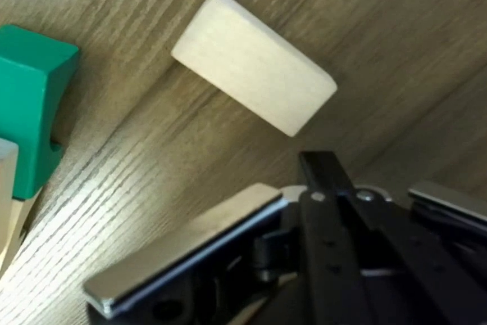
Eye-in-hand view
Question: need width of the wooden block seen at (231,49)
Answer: Just about 3.0cm.

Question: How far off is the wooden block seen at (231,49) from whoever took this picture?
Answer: 15.4cm.

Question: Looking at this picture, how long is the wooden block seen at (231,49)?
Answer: Best guess, 5.9cm.

